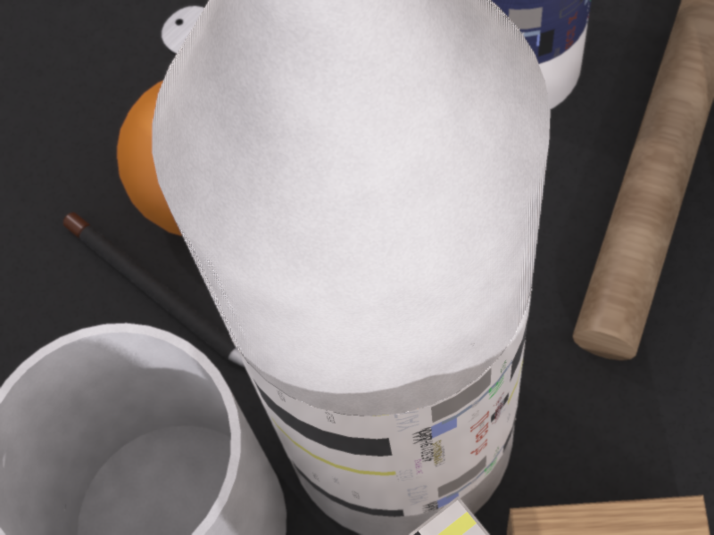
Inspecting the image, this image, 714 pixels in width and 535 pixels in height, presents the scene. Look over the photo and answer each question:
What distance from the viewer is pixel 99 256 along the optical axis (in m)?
0.523

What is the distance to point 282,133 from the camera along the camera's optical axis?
229 mm

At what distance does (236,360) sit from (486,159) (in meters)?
0.265

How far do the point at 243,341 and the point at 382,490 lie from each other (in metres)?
0.106

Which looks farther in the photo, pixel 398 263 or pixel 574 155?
pixel 574 155

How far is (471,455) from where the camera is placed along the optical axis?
1.268ft

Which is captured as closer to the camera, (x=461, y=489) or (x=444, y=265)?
(x=444, y=265)

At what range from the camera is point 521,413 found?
0.479 meters

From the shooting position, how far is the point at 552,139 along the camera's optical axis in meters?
0.528

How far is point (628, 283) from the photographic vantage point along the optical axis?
0.470 metres

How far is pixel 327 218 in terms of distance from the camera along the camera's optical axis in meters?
0.239

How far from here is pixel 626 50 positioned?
544 millimetres

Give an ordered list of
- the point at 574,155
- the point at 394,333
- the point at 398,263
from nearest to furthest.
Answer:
the point at 398,263, the point at 394,333, the point at 574,155

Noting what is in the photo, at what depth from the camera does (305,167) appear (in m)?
0.232

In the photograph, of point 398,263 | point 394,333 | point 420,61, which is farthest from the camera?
point 394,333

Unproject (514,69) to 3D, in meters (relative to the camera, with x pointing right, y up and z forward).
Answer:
(0.033, 0.041, 0.253)

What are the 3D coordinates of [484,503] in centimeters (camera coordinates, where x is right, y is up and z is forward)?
(4.8, -9.0, 46.4)

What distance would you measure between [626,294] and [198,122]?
26.5cm

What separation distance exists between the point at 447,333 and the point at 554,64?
25.1cm

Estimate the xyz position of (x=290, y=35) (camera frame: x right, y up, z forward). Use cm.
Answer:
(-1.2, 4.1, 21.6)

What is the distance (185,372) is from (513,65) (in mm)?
202

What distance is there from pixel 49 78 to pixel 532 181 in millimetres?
360
